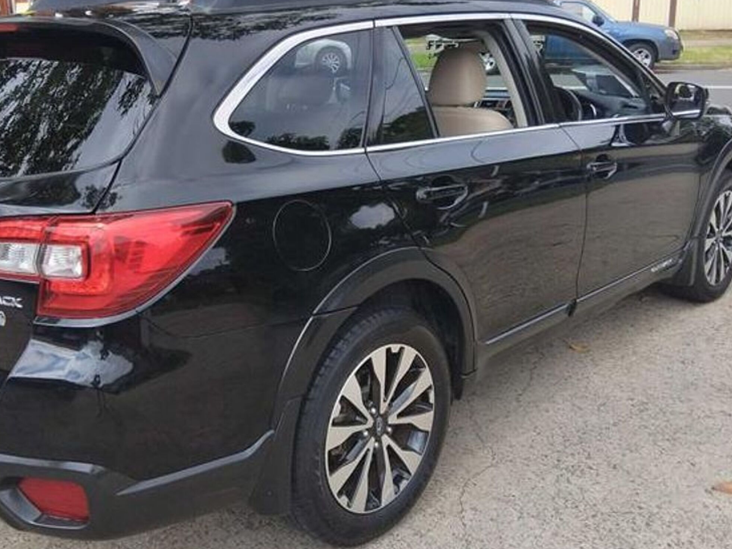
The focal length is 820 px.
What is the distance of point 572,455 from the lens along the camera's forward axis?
11.1 feet

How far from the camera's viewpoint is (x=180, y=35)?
2.32 metres

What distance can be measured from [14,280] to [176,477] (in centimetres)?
69

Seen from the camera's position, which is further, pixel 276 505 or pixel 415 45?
pixel 415 45

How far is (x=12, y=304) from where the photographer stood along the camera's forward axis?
209cm

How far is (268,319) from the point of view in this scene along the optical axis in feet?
7.56

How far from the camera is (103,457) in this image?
210 cm

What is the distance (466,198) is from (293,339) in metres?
0.94

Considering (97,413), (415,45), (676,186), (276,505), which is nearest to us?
(97,413)

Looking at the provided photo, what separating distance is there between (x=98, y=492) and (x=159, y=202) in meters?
0.77

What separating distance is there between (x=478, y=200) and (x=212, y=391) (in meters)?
1.29

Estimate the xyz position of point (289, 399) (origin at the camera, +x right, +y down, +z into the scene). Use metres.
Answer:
(-0.23, 0.36, 2.43)

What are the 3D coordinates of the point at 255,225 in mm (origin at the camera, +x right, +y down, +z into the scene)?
(-304, -133, 2246)

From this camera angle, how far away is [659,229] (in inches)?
167

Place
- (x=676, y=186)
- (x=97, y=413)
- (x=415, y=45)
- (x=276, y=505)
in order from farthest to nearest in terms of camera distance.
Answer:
(x=676, y=186) > (x=415, y=45) > (x=276, y=505) > (x=97, y=413)

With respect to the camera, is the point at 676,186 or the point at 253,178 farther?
the point at 676,186

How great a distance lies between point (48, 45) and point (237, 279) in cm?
99

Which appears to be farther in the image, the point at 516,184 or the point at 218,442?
the point at 516,184

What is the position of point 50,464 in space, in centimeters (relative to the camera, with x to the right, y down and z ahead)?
(-81, 49, 209)

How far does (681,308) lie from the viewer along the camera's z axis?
16.0 ft

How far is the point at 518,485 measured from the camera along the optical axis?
317 cm

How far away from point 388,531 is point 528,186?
4.56 feet

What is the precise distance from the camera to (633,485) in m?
3.18
